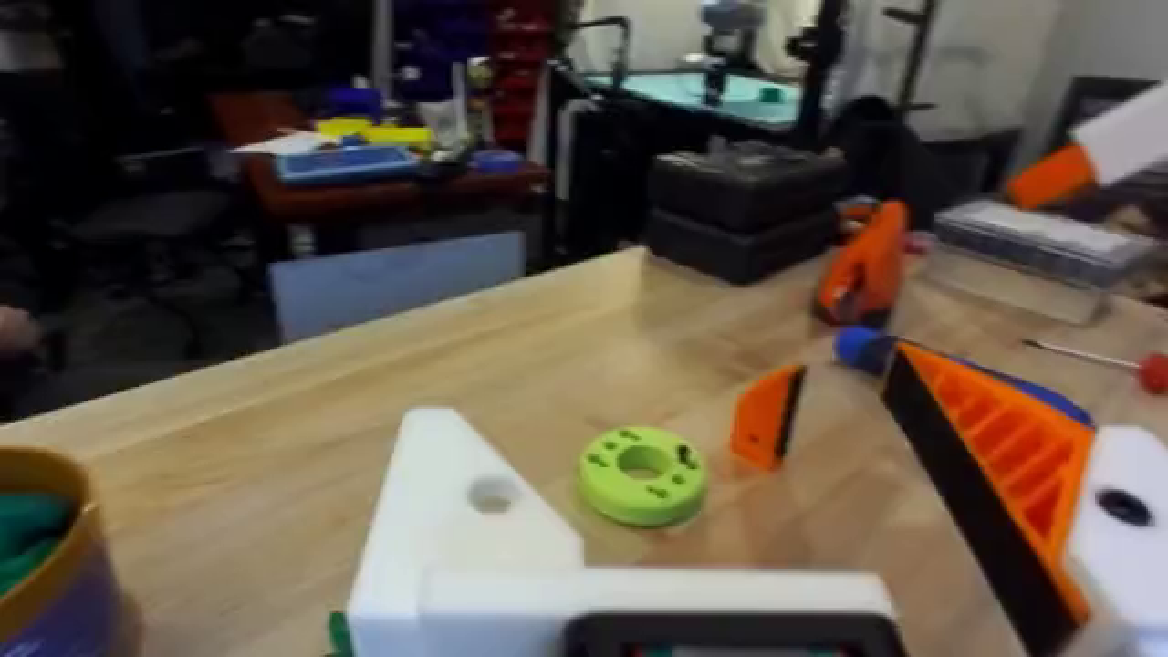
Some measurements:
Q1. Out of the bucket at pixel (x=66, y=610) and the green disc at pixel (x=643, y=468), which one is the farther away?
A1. The green disc.

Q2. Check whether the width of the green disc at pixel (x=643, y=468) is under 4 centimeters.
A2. Nope.

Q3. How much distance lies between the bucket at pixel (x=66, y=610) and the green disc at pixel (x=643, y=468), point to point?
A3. Approx. 0.337 meters.

